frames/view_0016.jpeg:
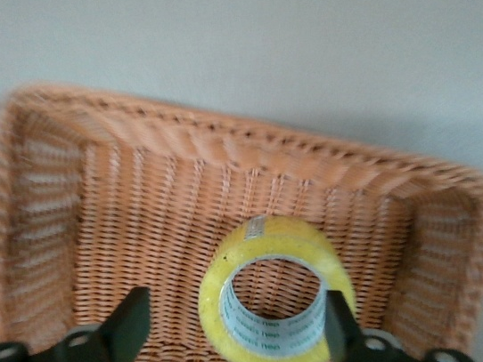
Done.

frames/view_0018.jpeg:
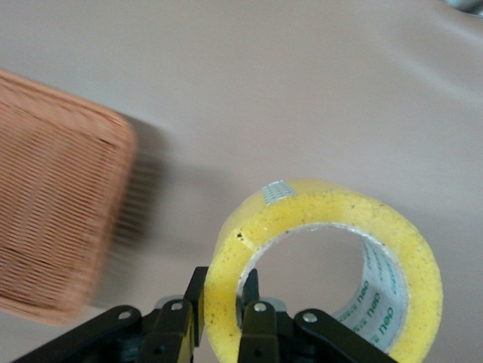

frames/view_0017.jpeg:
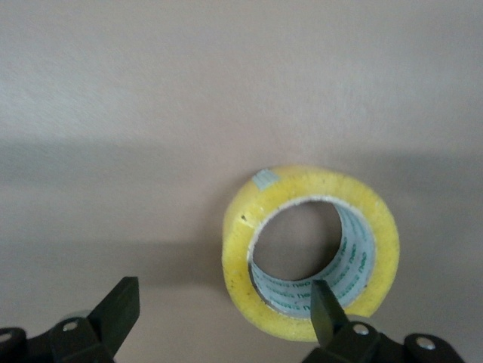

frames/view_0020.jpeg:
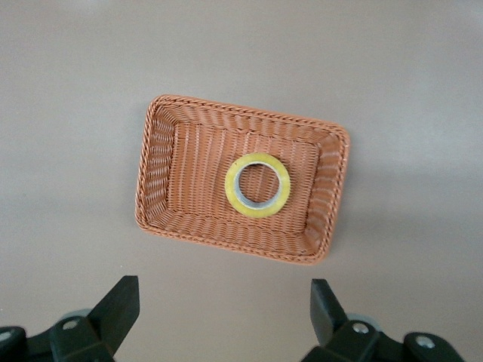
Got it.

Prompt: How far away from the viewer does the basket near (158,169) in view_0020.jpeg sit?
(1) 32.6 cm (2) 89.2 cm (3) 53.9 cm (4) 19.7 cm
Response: (3)

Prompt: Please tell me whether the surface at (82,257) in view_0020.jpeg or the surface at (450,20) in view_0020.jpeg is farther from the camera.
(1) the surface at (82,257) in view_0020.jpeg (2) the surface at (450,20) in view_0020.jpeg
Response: (1)

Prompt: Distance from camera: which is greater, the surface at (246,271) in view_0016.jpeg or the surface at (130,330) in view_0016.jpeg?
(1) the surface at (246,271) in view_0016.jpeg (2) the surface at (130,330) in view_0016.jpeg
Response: (1)

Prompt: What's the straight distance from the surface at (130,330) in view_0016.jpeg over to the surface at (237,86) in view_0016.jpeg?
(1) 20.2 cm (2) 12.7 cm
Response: (1)

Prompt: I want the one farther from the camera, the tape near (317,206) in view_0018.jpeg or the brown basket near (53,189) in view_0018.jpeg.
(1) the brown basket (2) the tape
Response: (1)

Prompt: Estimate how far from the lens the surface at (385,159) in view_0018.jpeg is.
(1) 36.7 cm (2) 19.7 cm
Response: (1)

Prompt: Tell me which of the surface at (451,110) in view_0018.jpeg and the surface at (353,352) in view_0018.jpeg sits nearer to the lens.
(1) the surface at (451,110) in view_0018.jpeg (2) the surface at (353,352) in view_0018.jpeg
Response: (2)

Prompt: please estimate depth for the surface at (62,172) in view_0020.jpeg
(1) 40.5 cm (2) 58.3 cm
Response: (2)

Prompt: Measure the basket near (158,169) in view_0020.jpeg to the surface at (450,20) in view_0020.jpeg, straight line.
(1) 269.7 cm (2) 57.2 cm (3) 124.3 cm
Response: (2)

